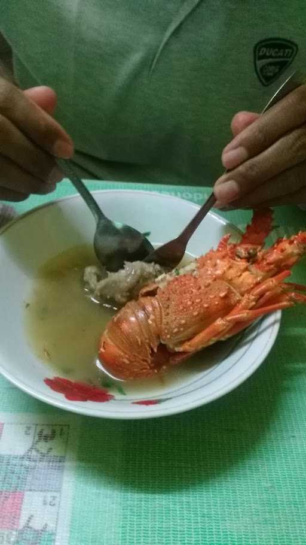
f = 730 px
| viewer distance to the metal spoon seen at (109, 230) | 52.0 cm |
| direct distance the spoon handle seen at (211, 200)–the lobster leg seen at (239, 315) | 9.2 cm |
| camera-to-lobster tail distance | 48.0 cm |
